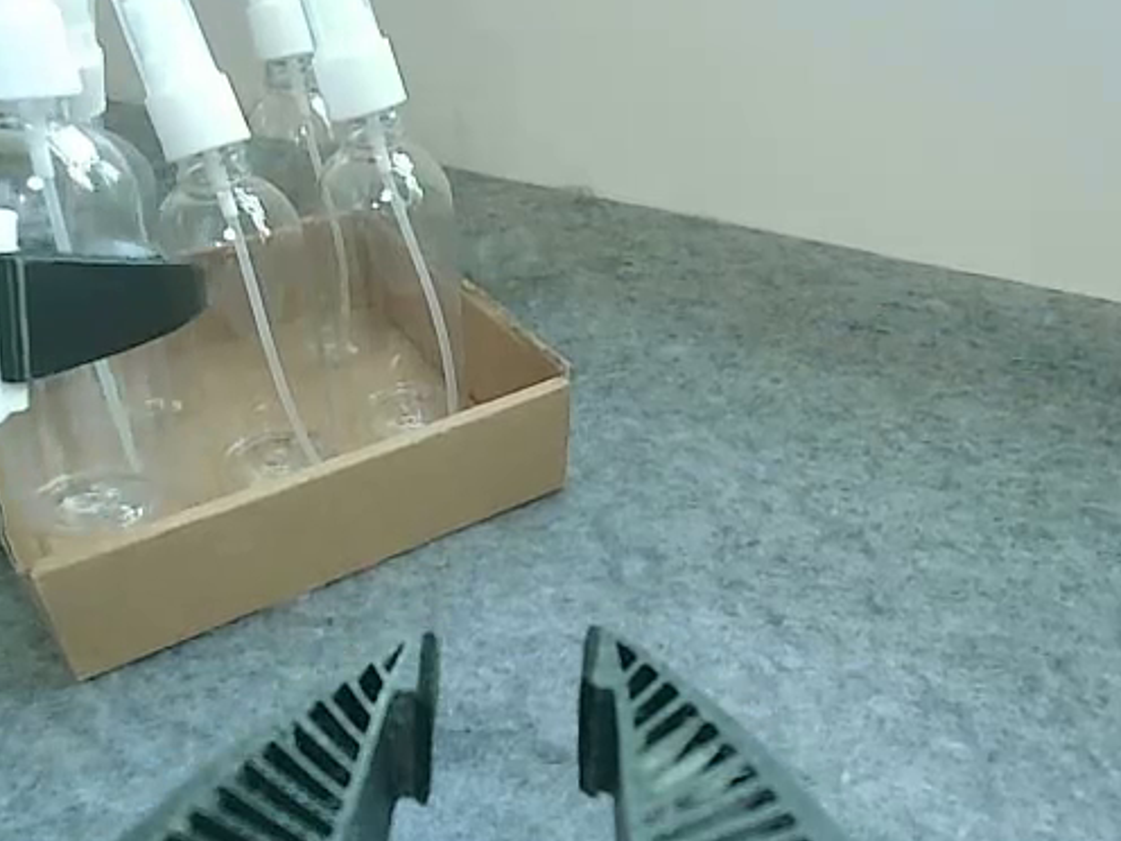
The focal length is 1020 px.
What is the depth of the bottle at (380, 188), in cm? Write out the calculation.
Physical span ~ 3.5 cm
Endpoints: (324, 195), (445, 181)
Apparent span = sqrt((445 - 324)**2 + (195 - 181)**2) = 122 px
Depth = focal length * physical span / apparent span = 1020 * 3.5 / 122 = 29.3 cm
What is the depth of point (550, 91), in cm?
47.8
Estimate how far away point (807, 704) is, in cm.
25.3
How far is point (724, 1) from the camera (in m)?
0.417
